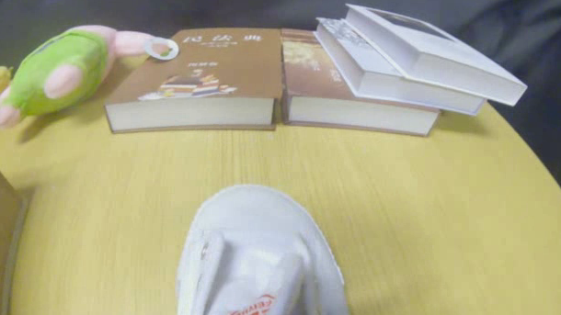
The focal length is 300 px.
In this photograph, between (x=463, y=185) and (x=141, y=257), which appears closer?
(x=141, y=257)

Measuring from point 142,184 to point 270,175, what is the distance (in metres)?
0.108

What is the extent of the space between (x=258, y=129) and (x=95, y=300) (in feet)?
0.721

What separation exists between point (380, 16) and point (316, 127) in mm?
249

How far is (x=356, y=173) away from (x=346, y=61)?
15.9 centimetres

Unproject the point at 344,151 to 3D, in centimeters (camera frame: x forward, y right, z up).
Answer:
(28.6, 6.0, 0.8)

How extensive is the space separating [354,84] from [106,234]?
0.270 metres

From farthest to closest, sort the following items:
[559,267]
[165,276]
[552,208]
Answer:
[552,208], [559,267], [165,276]

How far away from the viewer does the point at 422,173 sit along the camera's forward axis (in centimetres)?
27.5

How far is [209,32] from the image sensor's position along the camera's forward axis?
0.448 metres

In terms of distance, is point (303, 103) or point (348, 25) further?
point (348, 25)

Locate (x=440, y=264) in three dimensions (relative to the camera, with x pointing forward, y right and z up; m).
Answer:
(0.191, 0.122, -0.090)

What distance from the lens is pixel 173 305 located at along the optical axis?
15.4 centimetres

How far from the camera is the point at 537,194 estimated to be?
0.902ft

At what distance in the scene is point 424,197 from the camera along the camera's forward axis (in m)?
0.248

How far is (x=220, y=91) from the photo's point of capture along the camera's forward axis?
0.906 feet

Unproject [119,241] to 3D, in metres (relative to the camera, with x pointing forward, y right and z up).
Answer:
(0.186, -0.118, -0.057)

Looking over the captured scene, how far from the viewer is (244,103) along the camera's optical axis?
277 mm

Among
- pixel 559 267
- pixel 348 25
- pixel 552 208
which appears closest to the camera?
pixel 559 267

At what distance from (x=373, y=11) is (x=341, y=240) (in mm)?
445

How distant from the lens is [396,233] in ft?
0.698

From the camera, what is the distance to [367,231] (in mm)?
211

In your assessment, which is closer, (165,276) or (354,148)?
(165,276)
